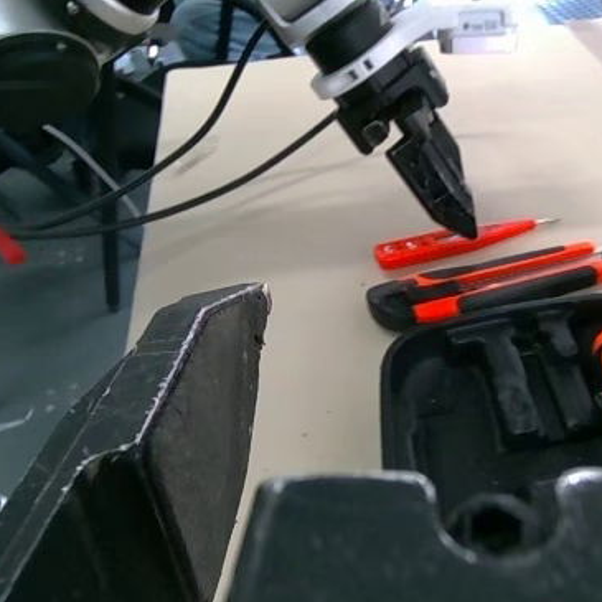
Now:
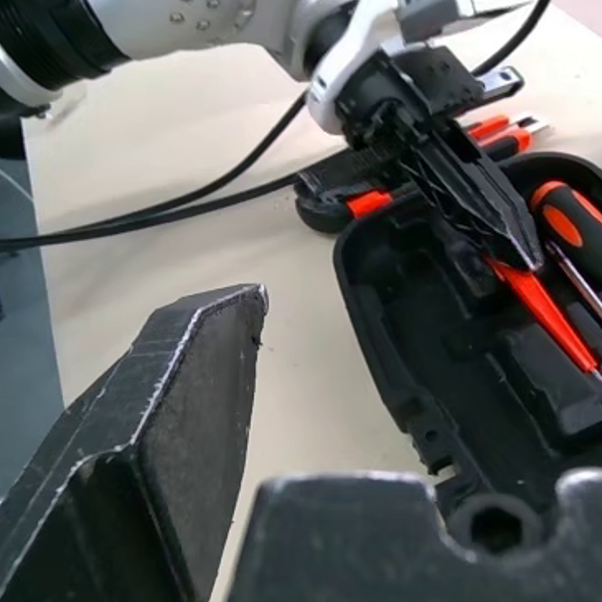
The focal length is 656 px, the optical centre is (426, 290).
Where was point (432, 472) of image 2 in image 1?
out of view
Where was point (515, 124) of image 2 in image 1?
[599, 254]
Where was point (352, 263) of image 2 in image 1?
[401, 369]
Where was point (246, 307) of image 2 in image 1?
on the gripper
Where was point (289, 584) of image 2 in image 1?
on the gripper
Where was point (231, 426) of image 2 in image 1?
on the gripper
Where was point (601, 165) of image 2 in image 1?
out of view
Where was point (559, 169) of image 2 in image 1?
out of view
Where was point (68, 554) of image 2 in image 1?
on the gripper
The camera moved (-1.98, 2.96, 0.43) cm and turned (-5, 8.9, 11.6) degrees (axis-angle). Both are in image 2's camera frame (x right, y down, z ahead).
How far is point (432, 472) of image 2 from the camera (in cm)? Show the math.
In image 1: out of view, so can't triangulate
Depth by eye ≈ 22.4 cm
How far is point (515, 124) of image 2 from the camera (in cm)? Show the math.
In image 1: (599, 254)
Lens distortion: small
With the camera's turn undone = (599, 254) rotated by (5, -8.9, -11.6) degrees = (479, 175)
Disparity in y = 175 − 124 = 51 px
Pixels from centre = 175 − 290 = -115 px
Depth = (focal length × move down − pixels from centre × move ahead) / disparity = (656 × 2.96 − (-115) × 0.43) / 51 = (1941.76 − (-49.45)) / 51 = 1991.21 / 51 = 39.0 cm
